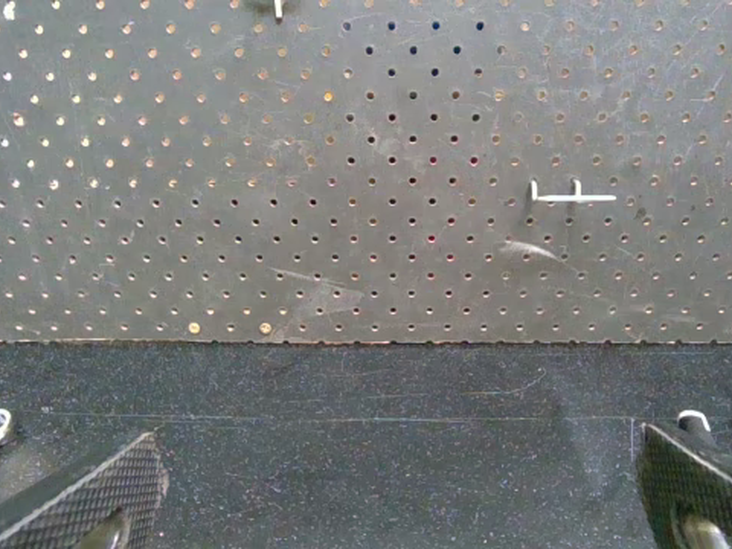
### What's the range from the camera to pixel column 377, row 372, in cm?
The depth is 33.3 cm.

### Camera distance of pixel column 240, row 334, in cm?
About 36.3 cm from the camera.

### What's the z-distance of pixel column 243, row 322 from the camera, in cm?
About 36.0 cm.

